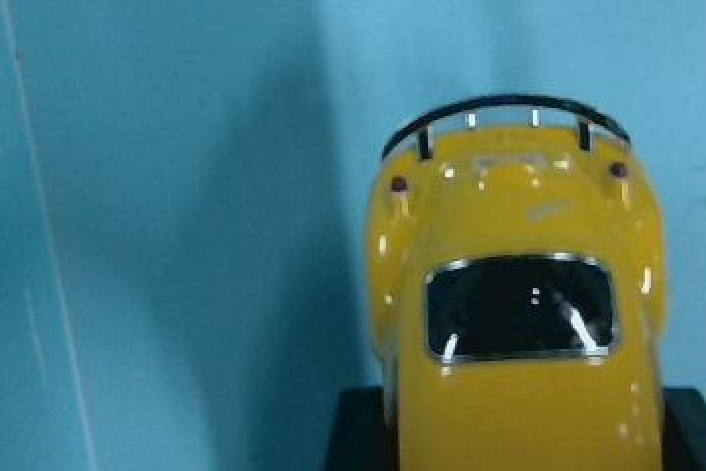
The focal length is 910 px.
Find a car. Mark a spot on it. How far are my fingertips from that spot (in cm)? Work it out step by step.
Where the fingertips would meet: at (518, 440), depth ~ 16.0 cm
Car: at (514, 254), depth ~ 13.8 cm
Ahead = object depth - fingertip depth = 13.8 - 16.0 = -2.2 cm
Right of the fingertips ~ -0.2 cm
Down from the fingertips ~ -3.6 cm
Total distance = sqrt(ahead**2 + right**2 + down**2) = sqrt((-2.2)**2 + (-0.2)**2 + (-3.6)**2) = 4.2 cm
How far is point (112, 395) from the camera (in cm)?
18.6
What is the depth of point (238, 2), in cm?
17.2
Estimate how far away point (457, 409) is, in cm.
13.1
